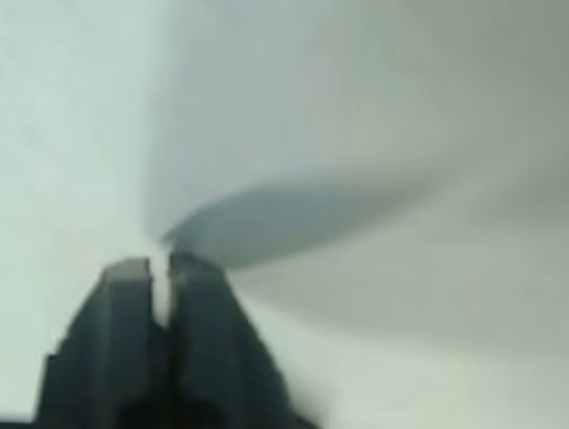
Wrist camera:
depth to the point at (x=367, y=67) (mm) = 108
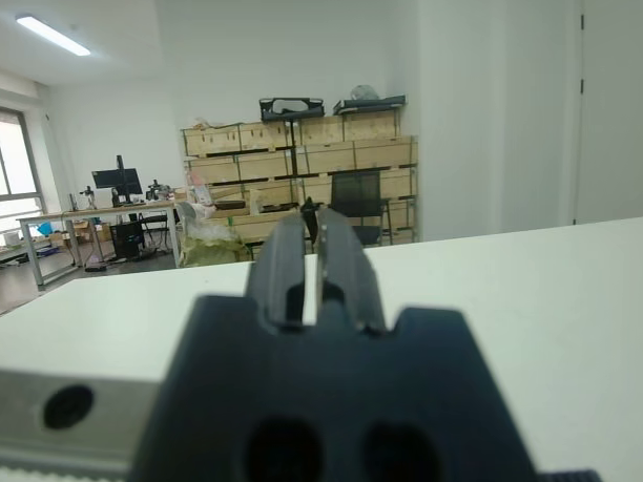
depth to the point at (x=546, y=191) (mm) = 2520
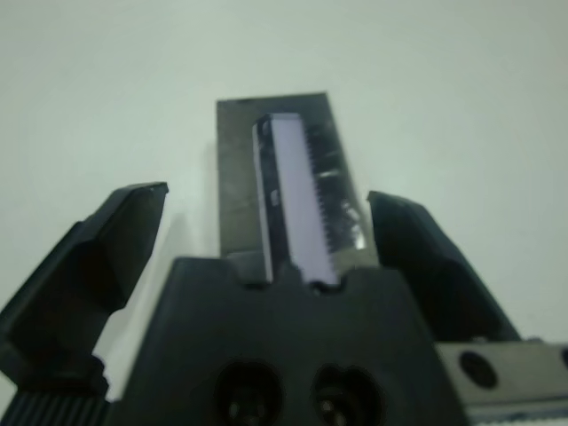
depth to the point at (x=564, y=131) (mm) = 377
